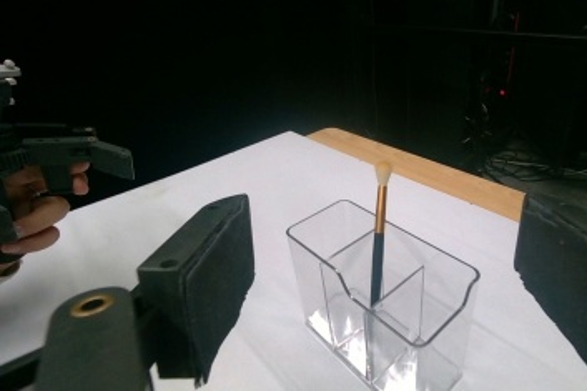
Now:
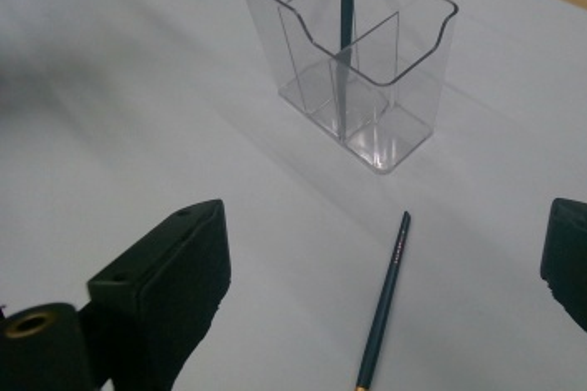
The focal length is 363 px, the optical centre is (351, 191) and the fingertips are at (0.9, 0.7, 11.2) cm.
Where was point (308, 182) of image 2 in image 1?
out of view
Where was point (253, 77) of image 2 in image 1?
[282, 303]
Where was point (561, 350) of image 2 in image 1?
out of view
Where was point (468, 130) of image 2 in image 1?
[497, 371]
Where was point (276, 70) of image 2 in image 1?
[307, 300]
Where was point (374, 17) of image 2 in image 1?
[402, 271]
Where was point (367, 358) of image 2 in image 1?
out of view
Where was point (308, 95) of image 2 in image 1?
[336, 328]
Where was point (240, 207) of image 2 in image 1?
out of view
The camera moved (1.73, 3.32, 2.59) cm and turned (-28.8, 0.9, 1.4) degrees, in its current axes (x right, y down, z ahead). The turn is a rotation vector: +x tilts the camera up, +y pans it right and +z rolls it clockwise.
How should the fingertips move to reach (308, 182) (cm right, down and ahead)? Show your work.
Match in image 1: out of view, so can't triangulate
Depth ≈ 26.5 cm
Right of the camera = (x − centre x) × depth ÷ focal length = (308 − 351) × 26.5 ÷ 363 = -3.1 cm
Down from the camera = (y − centre y) × depth ÷ focal length = (182 − 191) × 26.5 ÷ 363 = -0.7 cm
From the fingertips = (right, down, depth) − fingertips = (-3.1, -0.7, 26.5) − (0.9, 0.7, 11.2) = (-4.0, -1.4, 15.3) cm
If I closed now, would that point be between the fingertips? no
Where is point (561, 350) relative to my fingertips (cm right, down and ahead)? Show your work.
Match in image 1: out of view, so can't triangulate
Depth ≈ 19.9 cm
Right of the camera = (x − centre x) × depth ÷ focal length = (561 − 351) × 19.9 ÷ 363 = 11.5 cm
Down from the camera = (y − centre y) × depth ÷ focal length = (350 − 191) × 19.9 ÷ 363 = 8.7 cm
From the fingertips = (right, down, depth) − fingertips = (11.5, 8.7, 19.9) − (0.9, 0.7, 11.2) = (10.6, 8.0, 8.7) cm
If I closed now, would that point be between the fingertips? no
